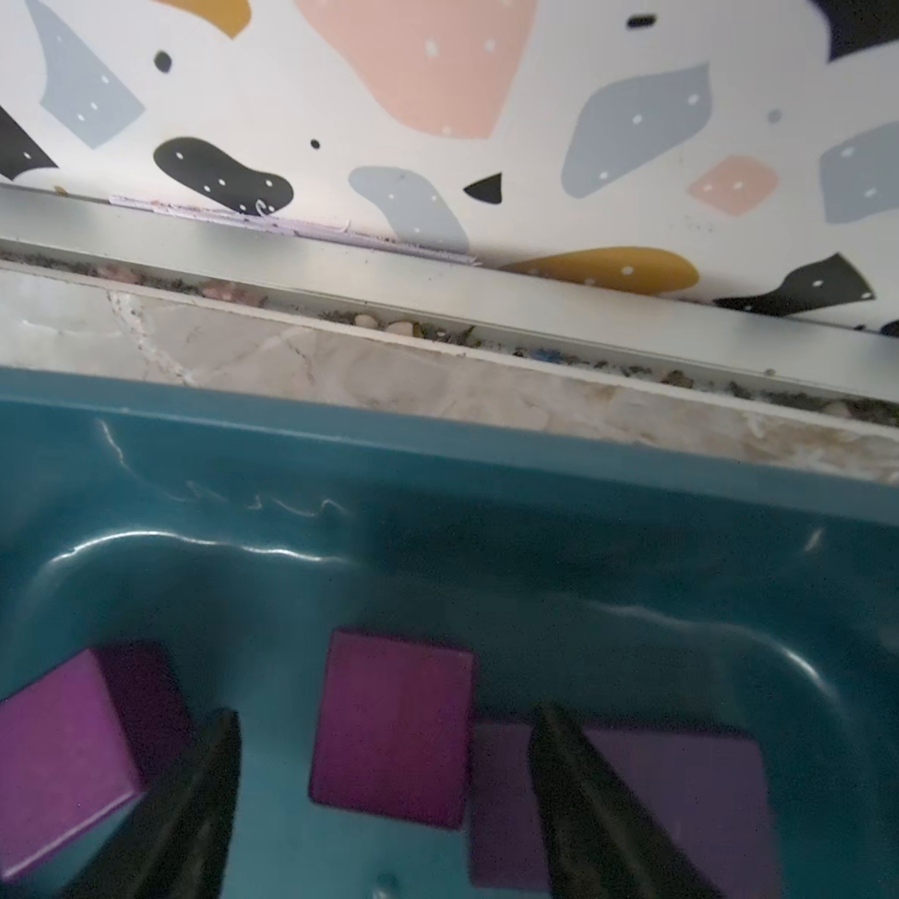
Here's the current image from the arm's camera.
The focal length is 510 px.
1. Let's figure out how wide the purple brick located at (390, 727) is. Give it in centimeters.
3 cm
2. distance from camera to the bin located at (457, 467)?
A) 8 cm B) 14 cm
A)
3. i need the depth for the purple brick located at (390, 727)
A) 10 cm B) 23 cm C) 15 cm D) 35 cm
A)
